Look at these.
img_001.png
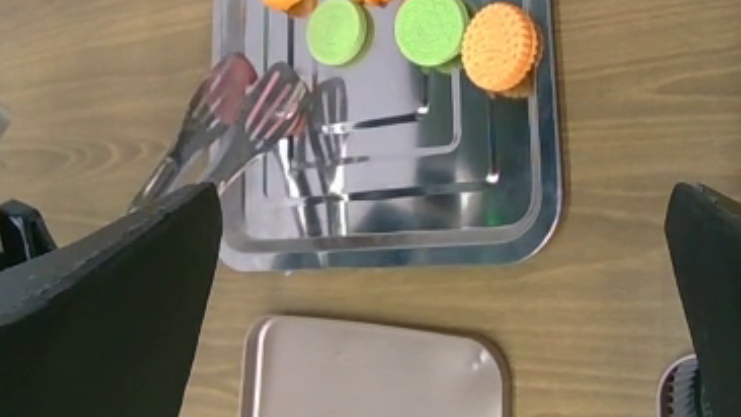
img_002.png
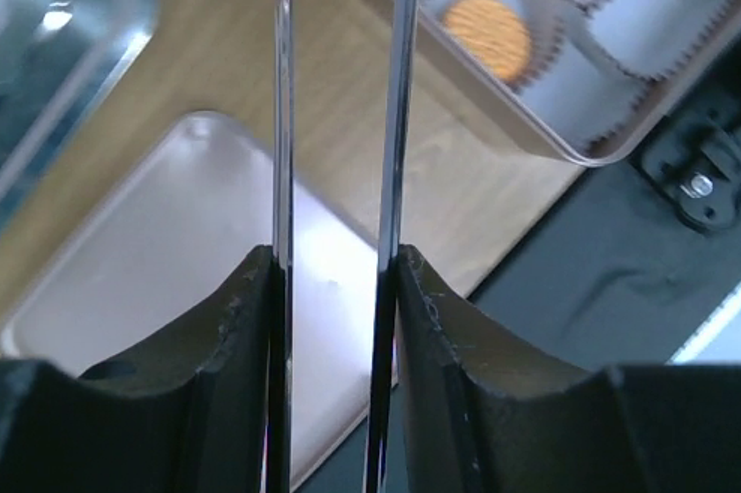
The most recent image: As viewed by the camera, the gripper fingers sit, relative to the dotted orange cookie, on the left.
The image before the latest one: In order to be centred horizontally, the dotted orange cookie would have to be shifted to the left.
